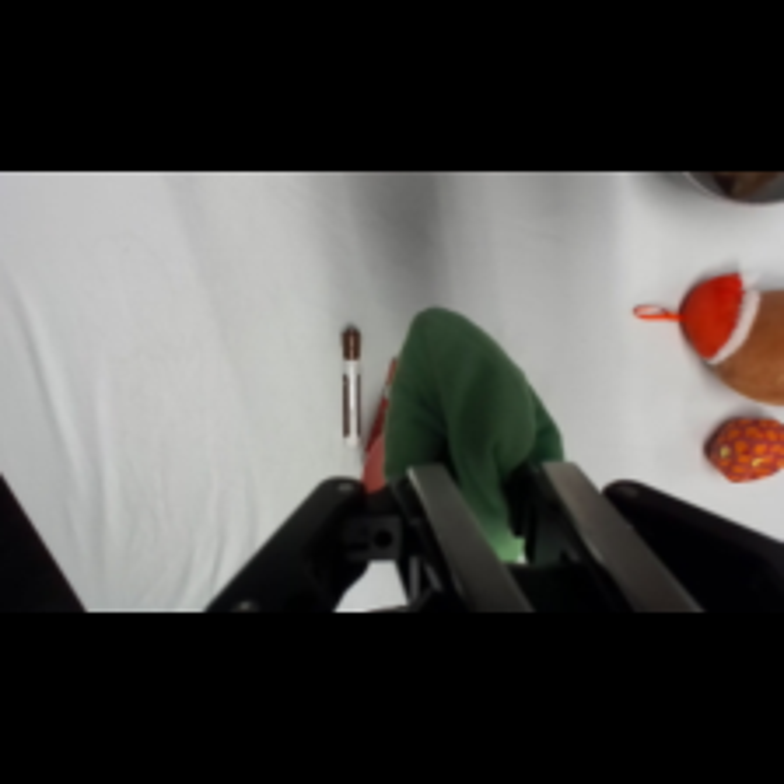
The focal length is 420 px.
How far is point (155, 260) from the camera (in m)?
0.395
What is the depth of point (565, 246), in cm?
38.6
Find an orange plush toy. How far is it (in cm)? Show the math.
Pixel: (743, 449)
Endpoints: (745, 421), (745, 481)
Size in pixels = 481 − 421 = 60 px
Real size ≈ 5.8 cm
Depth = focal length × real size / size in pixels = 420 × 5.8 / 60 = 40.6 cm
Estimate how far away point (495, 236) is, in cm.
38.4
